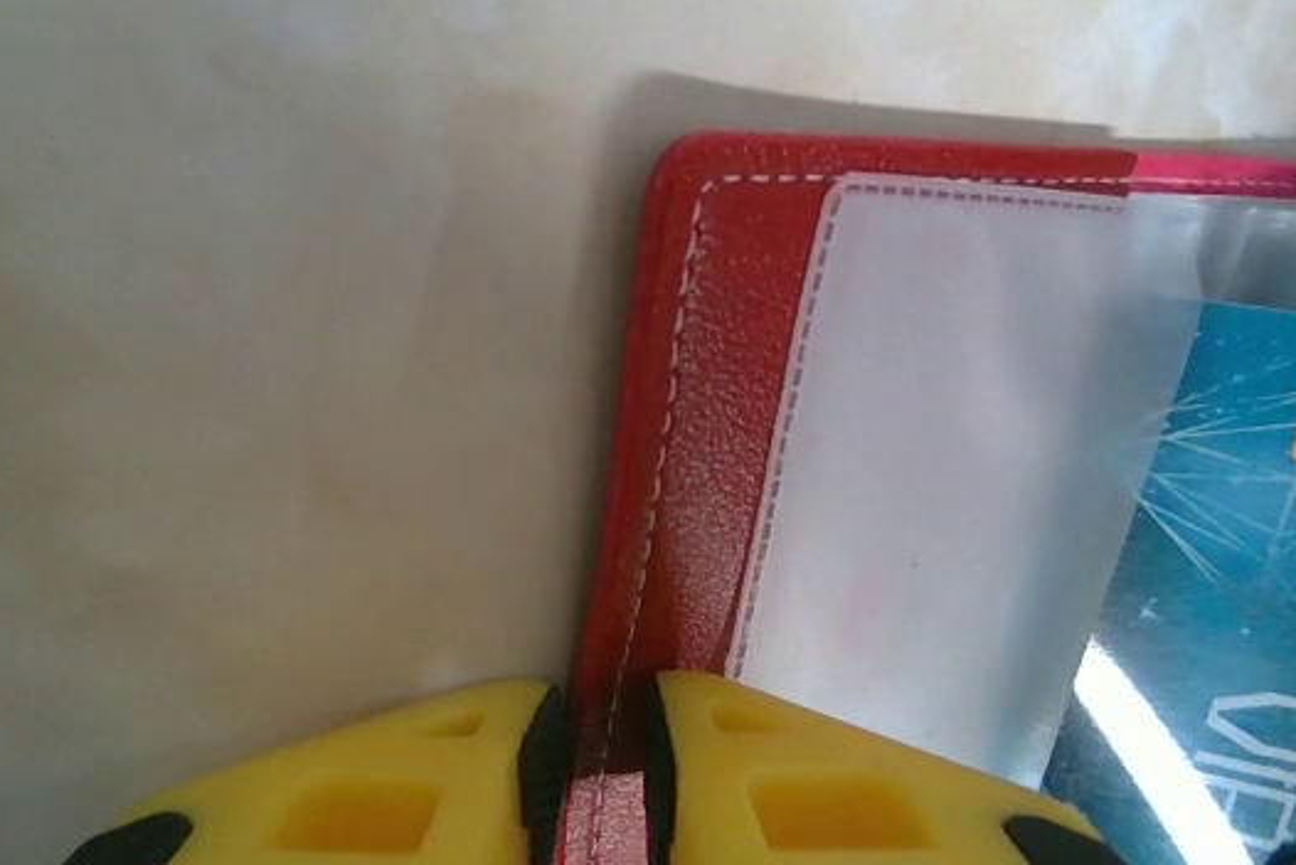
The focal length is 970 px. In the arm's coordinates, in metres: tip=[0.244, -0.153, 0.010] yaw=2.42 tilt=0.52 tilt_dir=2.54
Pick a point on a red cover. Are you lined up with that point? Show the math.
Red cover: pixel (735, 203)
Going straight down, the gripper lands at: (598, 714)
Gap right in the picture ≈ 0.010 m
Gap up in the picture ≈ 0.050 m
Picture right, in the arm's axes = (cos(yaw), sin(yaw)) = (cos(2.42), sin(2.42)) = (-0.751, 0.661)
Picture up, in the arm's axes = (-sin(yaw), cos(yaw)) = (-0.661, -0.751)
Move = gap right * picture right + gap up * picture up = 0.010 * (-0.751, 0.661) + 0.050 * (-0.661, -0.751) = (-0.041, -0.031) m
Goal = tip + move = (0.244, -0.153) + (-0.041, -0.031) = (0.203, -0.184) m
Length of the move = sqrt((-0.041)^2 + (-0.031)^2) = 0.051 m
Lined up (within 0.02 m)? 0.051 >= 0.02, so no
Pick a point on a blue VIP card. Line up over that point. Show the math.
Blue VIP card: pixel (1228, 733)
Going straight down, the gripper lands at: (598, 714)
Gap right in the picture ≈ 0.077 m
Gap up in the picture ≈ -0.019 m
Picture right, in the arm's axes = (cos(yaw), sin(yaw)) = (cos(2.42), sin(2.42)) = (-0.751, 0.661)
Picture up, in the arm's axes = (-sin(yaw), cos(yaw)) = (-0.661, -0.751)
Move = gap right * picture right + gap up * picture up = 0.077 * (-0.751, 0.661) + (-0.019) * (-0.661, -0.751) = (-0.045, 0.065) m
Goal = tip + move = (0.244, -0.153) + (-0.045, 0.065) = (0.199, -0.088) m
Length of the move = sqrt((-0.045)^2 + 0.065^2) = 0.079 m
Lined up already (within 0.02 m)? 0.079 >= 0.02, so no
